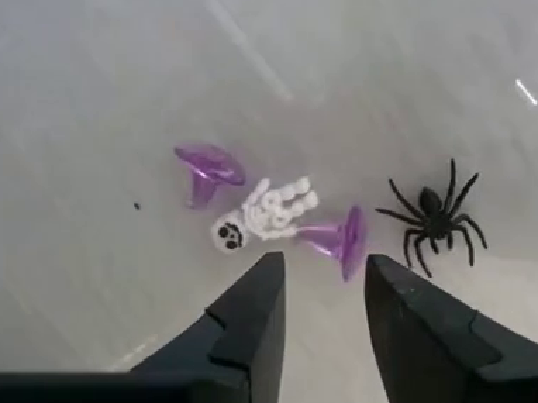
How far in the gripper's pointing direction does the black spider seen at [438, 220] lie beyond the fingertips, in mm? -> 35 millimeters
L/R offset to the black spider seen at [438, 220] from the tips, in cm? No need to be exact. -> 3 centimeters right
